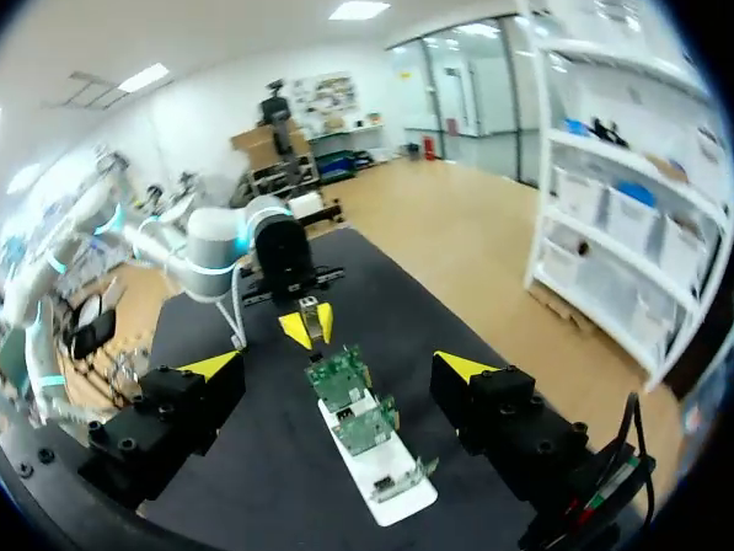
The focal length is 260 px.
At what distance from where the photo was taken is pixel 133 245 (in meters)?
0.377

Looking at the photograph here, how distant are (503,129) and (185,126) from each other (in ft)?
14.650

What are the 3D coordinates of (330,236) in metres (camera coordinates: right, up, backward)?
(-0.114, 0.120, -0.794)

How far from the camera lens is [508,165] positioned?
9.909 ft

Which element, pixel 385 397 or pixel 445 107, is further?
pixel 445 107

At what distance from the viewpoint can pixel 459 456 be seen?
0.883 feet

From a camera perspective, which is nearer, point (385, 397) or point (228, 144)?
point (385, 397)

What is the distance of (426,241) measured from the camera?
6.921 ft

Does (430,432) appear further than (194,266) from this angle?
No

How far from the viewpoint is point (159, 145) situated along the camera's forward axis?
7.992 ft

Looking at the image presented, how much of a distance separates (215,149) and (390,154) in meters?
3.055

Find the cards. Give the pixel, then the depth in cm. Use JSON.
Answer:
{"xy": [339, 383], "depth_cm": 29.5}

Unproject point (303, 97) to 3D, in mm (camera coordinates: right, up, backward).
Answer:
(-985, 2885, -3396)

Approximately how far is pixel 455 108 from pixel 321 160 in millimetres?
2320

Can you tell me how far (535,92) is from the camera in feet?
6.637

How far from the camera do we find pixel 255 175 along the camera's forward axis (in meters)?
2.889

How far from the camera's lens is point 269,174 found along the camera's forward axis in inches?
116.54

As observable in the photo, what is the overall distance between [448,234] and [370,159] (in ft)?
8.765
